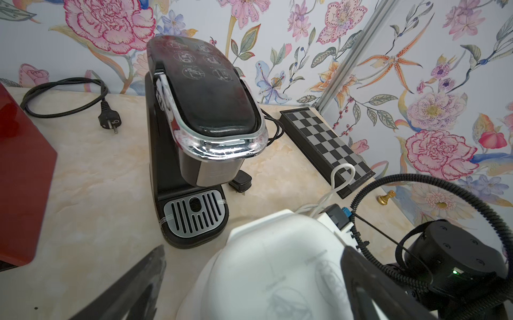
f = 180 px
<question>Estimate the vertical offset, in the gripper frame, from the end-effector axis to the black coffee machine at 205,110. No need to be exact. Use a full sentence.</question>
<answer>In the end effector frame, the vertical misalignment between the approach axis and the black coffee machine at 205,110 is 5 cm up.</answer>
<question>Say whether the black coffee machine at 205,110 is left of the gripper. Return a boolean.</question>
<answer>True</answer>
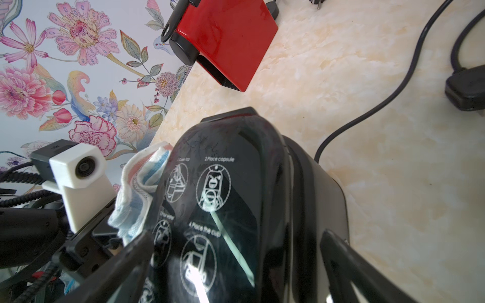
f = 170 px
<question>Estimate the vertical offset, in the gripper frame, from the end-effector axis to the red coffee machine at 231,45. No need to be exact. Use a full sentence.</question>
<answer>In the end effector frame, the vertical misalignment between the approach axis and the red coffee machine is 11 cm up.</answer>
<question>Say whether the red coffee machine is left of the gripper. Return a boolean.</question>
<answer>True</answer>
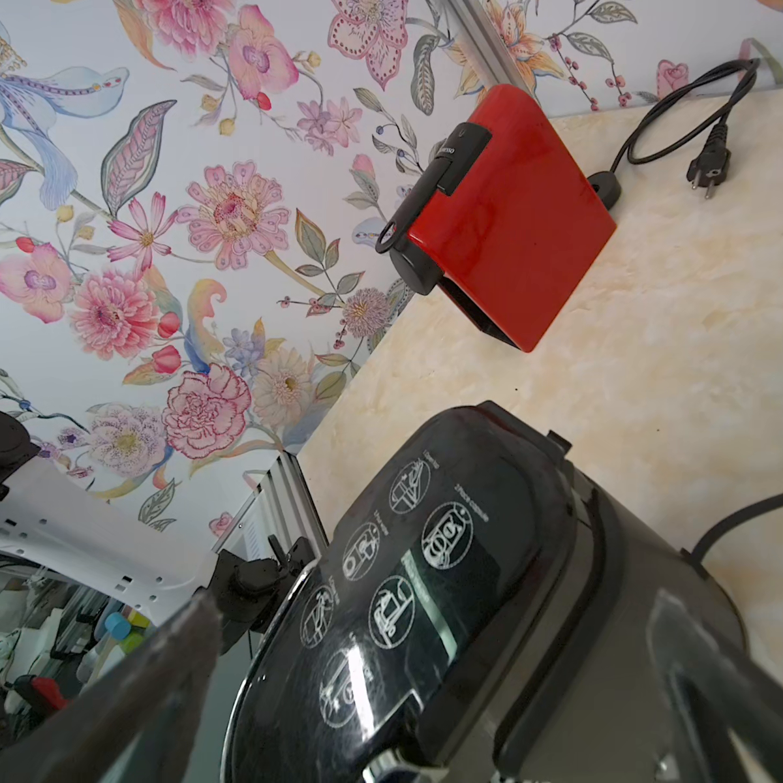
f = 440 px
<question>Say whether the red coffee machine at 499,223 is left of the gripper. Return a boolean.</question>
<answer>False</answer>
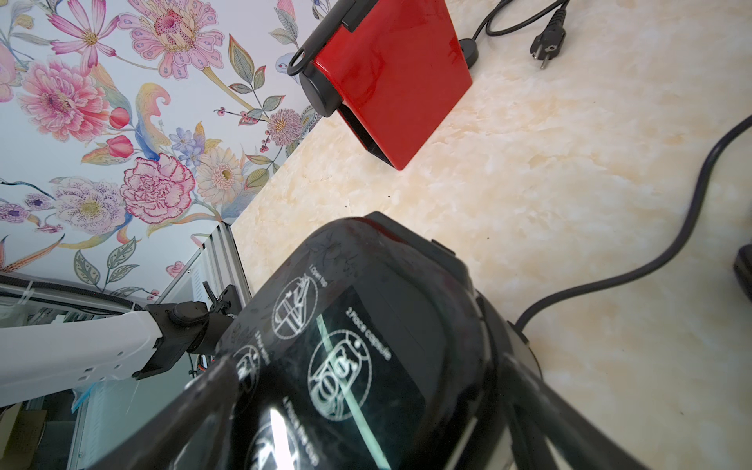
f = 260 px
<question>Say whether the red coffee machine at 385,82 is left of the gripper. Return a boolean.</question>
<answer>False</answer>
